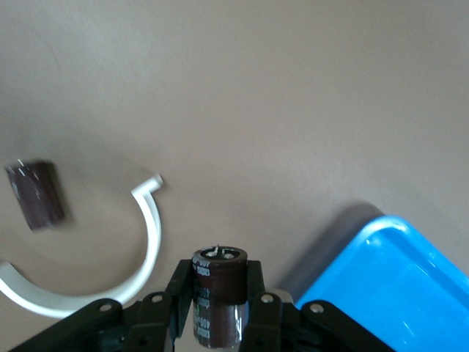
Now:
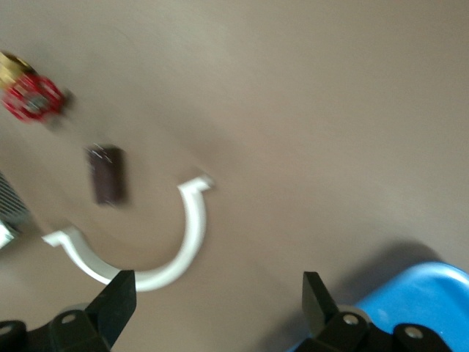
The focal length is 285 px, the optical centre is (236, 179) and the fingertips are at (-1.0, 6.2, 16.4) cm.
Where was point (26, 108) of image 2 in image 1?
out of view
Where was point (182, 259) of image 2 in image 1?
[146, 268]
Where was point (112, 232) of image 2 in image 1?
[56, 257]
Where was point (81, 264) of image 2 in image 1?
[23, 302]
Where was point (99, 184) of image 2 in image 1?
[30, 206]
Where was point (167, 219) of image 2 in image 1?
[121, 229]
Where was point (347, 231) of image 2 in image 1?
[302, 204]
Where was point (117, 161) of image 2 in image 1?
[48, 176]
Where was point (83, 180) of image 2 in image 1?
[11, 207]
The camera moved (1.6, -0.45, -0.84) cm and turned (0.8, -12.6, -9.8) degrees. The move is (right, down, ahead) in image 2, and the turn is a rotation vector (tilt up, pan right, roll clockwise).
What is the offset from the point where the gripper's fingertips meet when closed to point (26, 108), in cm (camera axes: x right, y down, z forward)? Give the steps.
In image 1: out of view, so can't triangulate
Depth: about 27.9 cm
Right of the camera: about -20.9 cm
Down from the camera: about -7.0 cm
From the fingertips = (right, down, depth) - fingertips = (-20.9, -7.0, 27.9) - (-1.0, 6.2, 16.4) = (-19.9, -13.2, 11.5) cm
Between the fingers? no
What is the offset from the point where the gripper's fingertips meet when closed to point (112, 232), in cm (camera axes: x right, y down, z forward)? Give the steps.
In image 1: (56, 257)
Lens distortion: small, but there's too little parallax to triangulate reliably
Depth: about 32.9 cm
Right of the camera: about -14.5 cm
Down from the camera: about 6.2 cm
From the fingertips = (right, down, depth) - fingertips = (-14.5, 6.2, 32.9) - (-1.0, 6.2, 16.4) = (-13.5, 0.0, 16.5) cm
Between the fingers? no
